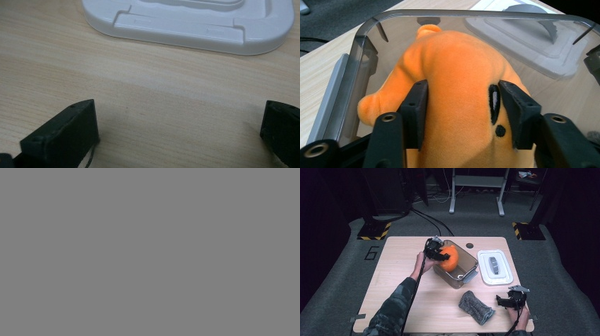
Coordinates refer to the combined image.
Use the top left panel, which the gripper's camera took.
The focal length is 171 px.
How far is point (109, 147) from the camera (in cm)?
9.4
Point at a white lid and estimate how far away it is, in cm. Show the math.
Position in the image: (194, 24)
Endpoints: (93, 27), (291, 27)
Apparent span = 291 - 93 = 198 px
True span: about 14.6 cm
Distance from the camera = focal length * true span / apparent span = 171 * 14.6 / 198 = 12.6 cm
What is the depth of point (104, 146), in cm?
9.4
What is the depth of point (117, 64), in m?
0.121
